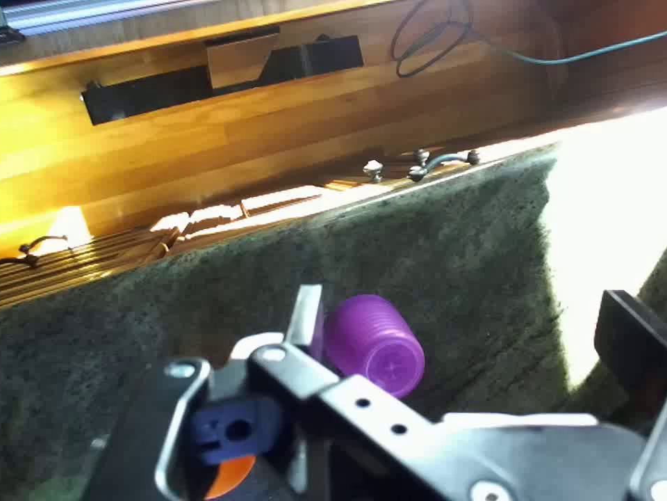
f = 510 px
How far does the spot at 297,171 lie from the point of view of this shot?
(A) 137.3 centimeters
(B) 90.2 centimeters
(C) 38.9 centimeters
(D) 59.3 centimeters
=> A
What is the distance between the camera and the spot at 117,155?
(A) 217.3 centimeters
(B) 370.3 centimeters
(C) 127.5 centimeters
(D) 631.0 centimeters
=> C
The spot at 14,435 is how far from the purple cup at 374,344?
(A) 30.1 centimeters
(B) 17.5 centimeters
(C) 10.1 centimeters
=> A
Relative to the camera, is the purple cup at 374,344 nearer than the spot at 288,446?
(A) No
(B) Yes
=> A
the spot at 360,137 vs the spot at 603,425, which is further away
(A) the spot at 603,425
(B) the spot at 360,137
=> B
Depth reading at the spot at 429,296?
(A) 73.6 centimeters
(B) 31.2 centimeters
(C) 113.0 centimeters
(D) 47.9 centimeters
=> D
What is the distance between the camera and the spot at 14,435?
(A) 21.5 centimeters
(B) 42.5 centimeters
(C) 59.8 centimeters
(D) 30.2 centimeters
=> B
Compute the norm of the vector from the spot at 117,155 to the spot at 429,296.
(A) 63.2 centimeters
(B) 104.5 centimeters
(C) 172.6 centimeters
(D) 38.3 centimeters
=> B
